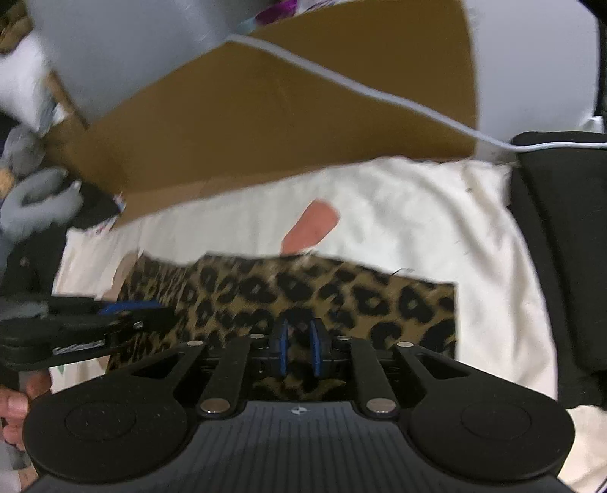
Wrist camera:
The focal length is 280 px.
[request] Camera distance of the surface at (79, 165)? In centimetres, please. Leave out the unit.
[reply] 56.5
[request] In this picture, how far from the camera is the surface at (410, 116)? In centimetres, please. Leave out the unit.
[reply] 29.4
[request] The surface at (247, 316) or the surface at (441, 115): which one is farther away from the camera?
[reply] surface at (441, 115)
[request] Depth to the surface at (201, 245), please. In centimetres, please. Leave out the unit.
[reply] 36.4
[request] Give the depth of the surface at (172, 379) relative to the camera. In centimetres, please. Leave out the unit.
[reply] 6.4
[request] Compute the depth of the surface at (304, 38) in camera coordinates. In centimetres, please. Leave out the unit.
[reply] 25.2
